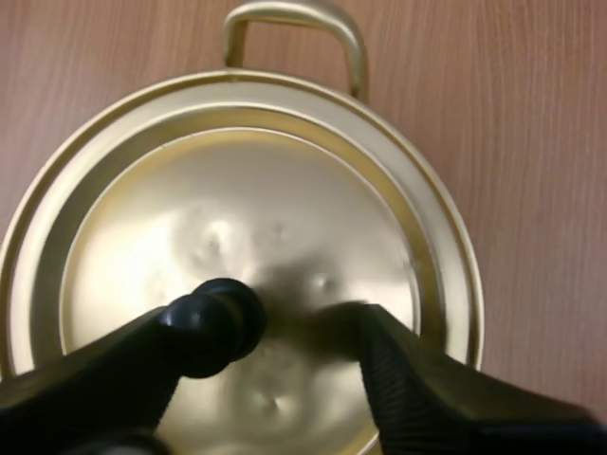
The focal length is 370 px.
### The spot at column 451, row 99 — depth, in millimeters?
197 mm

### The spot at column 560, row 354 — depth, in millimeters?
182 mm

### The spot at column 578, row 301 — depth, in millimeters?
183 mm

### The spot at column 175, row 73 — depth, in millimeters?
216 mm

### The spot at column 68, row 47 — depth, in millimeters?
226 mm

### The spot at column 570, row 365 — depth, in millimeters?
181 mm

